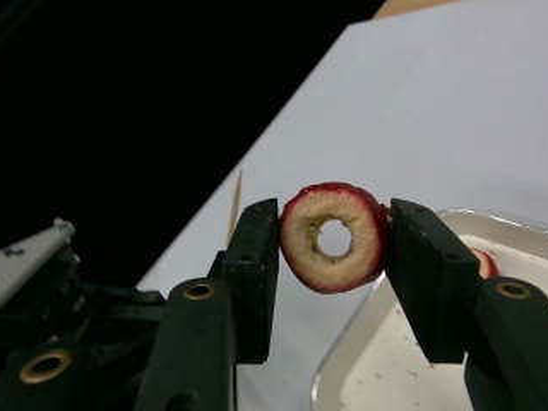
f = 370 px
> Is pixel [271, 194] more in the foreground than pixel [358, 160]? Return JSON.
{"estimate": false}
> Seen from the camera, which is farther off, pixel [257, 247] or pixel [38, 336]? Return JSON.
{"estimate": "pixel [38, 336]"}
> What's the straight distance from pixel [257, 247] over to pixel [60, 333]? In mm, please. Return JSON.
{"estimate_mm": 201}
